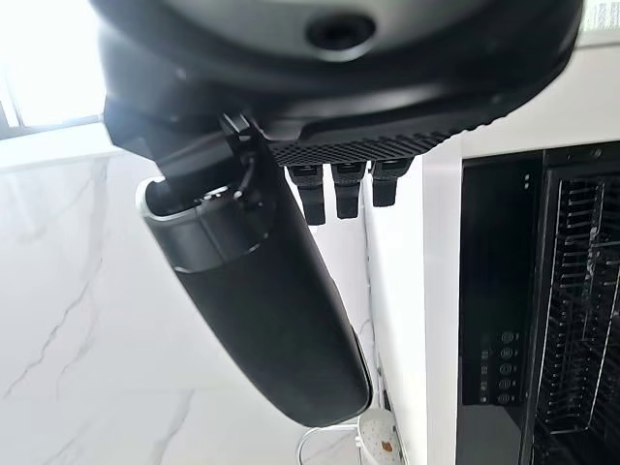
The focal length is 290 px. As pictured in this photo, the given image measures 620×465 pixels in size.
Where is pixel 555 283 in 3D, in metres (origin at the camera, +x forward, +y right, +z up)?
(0.318, 0.270, -0.047)

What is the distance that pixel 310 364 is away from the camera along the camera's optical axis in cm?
7.8

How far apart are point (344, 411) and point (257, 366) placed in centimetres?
3.7

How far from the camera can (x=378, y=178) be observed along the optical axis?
0.142m

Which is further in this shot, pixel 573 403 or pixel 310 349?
pixel 573 403

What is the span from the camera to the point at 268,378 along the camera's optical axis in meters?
0.079

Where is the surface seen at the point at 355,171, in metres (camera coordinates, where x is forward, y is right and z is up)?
(0.130, 0.021, 0.031)

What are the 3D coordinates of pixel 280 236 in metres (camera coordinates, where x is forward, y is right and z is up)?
(0.064, -0.006, 0.001)

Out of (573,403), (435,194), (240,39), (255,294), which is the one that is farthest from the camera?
(573,403)

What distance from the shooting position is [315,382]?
82 mm

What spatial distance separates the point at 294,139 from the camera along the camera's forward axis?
5.7 centimetres

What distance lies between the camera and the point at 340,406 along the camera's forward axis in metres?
0.091

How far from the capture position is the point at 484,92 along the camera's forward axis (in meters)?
0.048

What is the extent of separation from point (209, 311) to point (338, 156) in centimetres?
5.5

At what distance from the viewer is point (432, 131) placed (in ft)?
0.191

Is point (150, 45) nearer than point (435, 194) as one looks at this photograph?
Yes

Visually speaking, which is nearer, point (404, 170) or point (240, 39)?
point (240, 39)

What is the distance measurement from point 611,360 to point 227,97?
49.7cm

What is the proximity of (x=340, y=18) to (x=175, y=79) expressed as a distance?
26 millimetres

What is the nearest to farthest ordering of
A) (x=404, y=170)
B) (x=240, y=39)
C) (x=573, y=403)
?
(x=240, y=39) < (x=404, y=170) < (x=573, y=403)

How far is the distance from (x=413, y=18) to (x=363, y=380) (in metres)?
0.092

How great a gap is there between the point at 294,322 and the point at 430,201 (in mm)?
246

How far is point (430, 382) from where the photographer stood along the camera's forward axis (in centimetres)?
32.7
